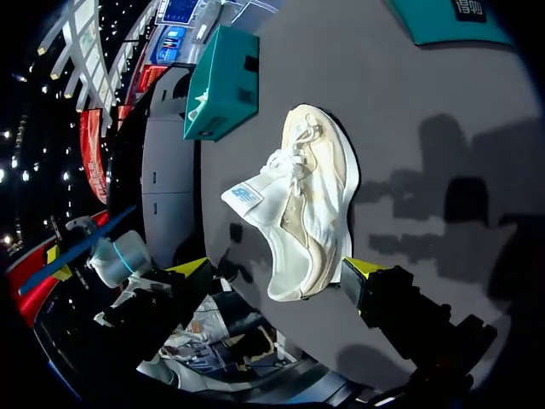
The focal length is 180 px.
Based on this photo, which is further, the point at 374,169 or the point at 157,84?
the point at 157,84

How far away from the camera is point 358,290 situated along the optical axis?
0.08 meters

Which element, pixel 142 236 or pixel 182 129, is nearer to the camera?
pixel 142 236

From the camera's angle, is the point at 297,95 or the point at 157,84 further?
the point at 157,84

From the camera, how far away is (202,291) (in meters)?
0.09

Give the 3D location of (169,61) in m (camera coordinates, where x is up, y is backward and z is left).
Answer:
(4.768, -4.223, 3.811)

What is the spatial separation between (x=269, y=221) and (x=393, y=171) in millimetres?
166

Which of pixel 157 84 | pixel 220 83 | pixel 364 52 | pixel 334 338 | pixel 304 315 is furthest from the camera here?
pixel 157 84

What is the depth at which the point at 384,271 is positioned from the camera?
71mm

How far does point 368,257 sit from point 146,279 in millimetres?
258

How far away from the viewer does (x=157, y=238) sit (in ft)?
6.89

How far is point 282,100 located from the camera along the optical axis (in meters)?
0.36

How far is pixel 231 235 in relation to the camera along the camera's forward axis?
2.043 feet

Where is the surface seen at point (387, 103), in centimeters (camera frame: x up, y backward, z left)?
(12.3, -18.4, -14.8)

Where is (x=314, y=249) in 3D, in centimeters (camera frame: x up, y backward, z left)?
(-6.2, -20.1, -4.5)

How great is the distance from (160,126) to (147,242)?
1658mm

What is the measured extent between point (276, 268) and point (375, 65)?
338 mm

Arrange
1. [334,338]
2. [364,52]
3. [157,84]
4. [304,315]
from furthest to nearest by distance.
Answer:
[157,84] > [304,315] > [334,338] > [364,52]

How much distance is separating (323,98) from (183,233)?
2.60m

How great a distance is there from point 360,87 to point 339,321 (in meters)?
0.40

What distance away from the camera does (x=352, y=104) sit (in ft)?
0.75

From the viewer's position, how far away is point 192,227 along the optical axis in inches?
94.76

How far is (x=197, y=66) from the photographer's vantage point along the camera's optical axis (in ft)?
1.74
